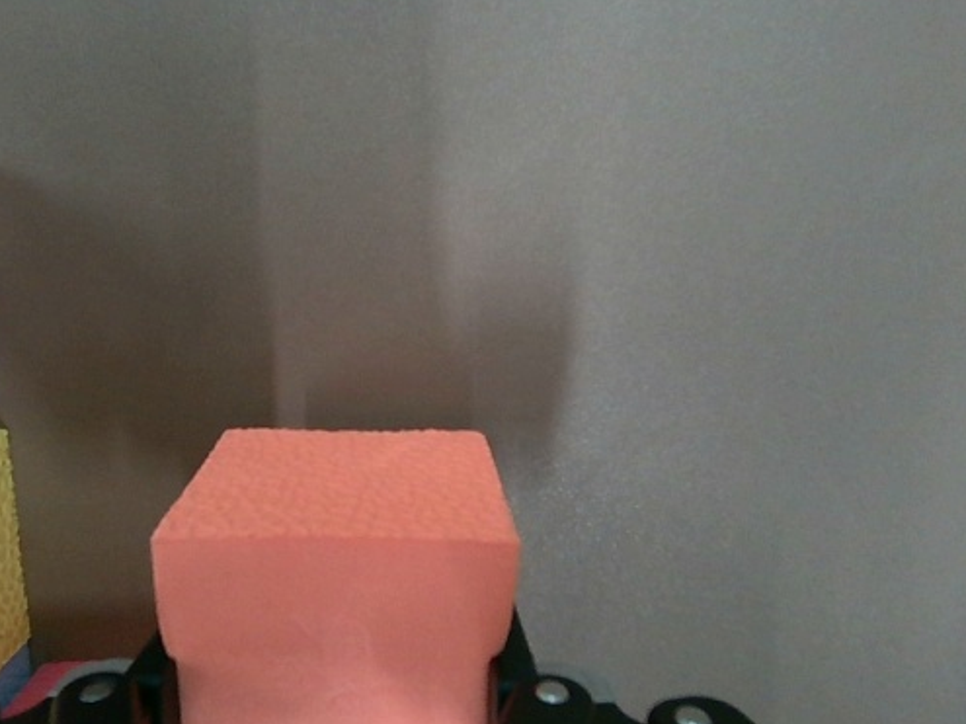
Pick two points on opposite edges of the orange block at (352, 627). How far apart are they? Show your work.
Physical span ≈ 5.6 cm
Edge pixels: (161, 627), (506, 627)
Apparent span = 506 - 161 = 345 px
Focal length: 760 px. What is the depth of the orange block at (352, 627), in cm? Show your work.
Distance = focal length × physical span / apparent span = 760 × 5.6 / 345 = 12.3 cm
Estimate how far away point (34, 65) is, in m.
0.174
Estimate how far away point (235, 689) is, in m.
0.124
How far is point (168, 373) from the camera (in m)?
0.187
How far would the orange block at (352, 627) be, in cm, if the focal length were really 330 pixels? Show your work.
Distance = focal length × physical span / apparent span = 330 × 5.6 / 345 = 5.4 cm
